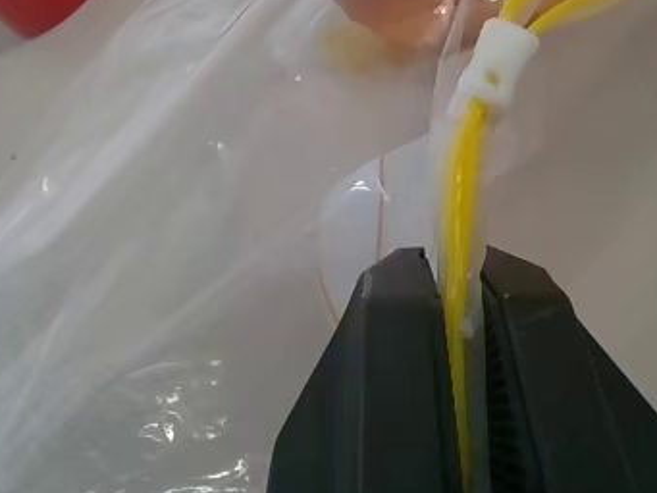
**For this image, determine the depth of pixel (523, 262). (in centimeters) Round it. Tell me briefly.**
About 8 centimetres from the camera.

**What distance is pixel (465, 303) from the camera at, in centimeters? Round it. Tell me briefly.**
It's roughly 8 centimetres from the lens.

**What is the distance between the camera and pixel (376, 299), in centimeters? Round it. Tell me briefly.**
8 centimetres, roughly.

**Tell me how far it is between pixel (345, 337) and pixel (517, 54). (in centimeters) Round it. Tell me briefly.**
The distance is about 4 centimetres.

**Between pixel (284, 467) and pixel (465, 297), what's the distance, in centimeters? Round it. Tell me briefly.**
About 3 centimetres apart.

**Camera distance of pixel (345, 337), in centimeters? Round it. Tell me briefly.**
It's about 7 centimetres away.

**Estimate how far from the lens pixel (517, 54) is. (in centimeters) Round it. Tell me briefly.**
It's roughly 9 centimetres from the lens.

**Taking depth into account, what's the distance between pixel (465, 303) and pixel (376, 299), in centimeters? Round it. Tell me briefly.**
The distance is about 1 centimetre.

